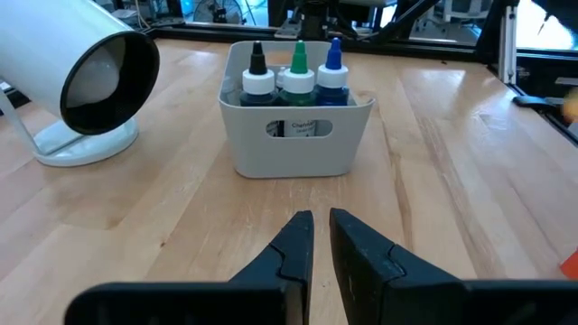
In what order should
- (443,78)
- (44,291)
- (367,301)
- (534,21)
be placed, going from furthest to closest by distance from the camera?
(534,21) → (443,78) → (44,291) → (367,301)

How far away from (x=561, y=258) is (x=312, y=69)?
32.4cm

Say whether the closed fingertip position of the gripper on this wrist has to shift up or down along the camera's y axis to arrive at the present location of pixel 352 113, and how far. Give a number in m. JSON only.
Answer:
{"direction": "up", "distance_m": 0.064}

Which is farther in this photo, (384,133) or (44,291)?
(384,133)

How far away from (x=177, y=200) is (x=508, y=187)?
321 mm

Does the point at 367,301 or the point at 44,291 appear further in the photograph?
the point at 44,291

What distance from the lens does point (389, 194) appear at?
27.7 cm

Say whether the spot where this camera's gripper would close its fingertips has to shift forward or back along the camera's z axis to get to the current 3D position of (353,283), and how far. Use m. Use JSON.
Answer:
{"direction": "back", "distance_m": 0.030}

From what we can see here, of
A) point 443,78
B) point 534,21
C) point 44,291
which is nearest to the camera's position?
point 44,291

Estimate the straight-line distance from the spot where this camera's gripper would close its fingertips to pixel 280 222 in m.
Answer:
0.141

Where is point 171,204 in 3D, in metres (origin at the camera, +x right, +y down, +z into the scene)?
(-0.107, 0.033, 0.259)

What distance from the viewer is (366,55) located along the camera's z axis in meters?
0.624

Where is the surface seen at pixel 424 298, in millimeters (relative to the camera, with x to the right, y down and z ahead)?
(21, 21, 46)

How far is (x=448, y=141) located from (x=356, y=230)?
32.4 cm

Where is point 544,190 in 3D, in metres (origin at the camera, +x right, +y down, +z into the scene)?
(0.250, 0.024, 0.286)

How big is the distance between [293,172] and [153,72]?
0.591ft

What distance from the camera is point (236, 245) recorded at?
0.226m

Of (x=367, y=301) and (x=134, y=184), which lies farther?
(x=134, y=184)

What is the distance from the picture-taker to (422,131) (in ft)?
1.219

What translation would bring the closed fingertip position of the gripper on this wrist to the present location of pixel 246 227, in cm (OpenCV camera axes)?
(-4.7, 3.1, 13.0)

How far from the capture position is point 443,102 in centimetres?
44.4

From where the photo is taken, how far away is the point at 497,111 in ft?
1.395

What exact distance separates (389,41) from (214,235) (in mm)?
596

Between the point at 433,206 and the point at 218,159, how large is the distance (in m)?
0.219

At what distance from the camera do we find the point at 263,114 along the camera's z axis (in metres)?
0.239

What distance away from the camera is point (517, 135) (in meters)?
0.369

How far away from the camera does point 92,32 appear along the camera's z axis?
8.97 inches
